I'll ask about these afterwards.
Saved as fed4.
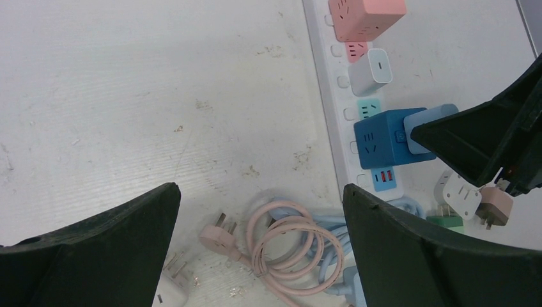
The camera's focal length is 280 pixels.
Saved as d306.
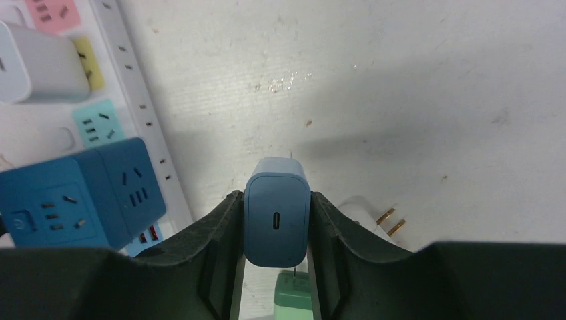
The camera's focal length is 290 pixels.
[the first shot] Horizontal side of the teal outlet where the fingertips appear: left
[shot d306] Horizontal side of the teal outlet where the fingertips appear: right
